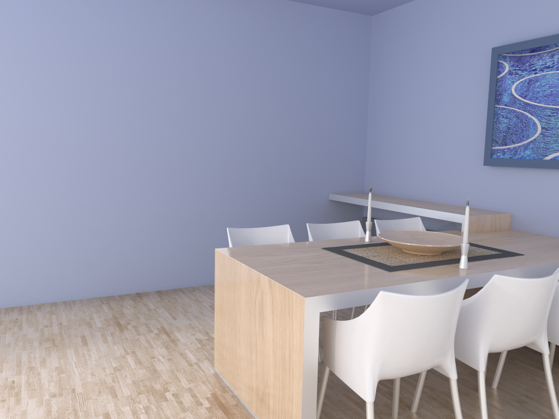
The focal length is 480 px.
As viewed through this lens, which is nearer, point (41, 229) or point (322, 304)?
point (322, 304)

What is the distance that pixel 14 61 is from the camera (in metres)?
3.64

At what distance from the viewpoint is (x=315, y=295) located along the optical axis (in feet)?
6.18

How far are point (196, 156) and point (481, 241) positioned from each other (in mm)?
2493

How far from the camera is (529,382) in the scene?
108 inches

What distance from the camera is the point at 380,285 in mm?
2044

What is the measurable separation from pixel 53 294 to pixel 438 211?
3.16m

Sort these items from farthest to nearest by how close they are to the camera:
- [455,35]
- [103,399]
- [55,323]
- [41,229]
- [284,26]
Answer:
[284,26]
[455,35]
[41,229]
[55,323]
[103,399]

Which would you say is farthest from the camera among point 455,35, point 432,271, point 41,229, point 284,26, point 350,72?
point 350,72

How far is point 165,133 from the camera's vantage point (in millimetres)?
4222

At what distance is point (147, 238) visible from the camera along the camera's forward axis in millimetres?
4259

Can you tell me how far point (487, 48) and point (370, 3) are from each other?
4.36ft

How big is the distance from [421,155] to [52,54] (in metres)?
3.25

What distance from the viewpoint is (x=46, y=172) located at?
383 cm

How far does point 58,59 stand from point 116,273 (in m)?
1.80

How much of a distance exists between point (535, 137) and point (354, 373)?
247cm

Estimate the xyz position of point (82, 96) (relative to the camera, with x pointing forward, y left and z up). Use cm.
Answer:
(388, 158, 90)

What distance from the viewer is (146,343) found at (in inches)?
125

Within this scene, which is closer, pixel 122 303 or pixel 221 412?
pixel 221 412

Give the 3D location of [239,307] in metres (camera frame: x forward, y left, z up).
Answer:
(2.44, 0.20, -0.49)

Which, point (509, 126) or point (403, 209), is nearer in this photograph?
point (509, 126)

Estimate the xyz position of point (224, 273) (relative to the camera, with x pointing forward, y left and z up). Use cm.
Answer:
(262, 30, -34)

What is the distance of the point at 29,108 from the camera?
3.72 meters
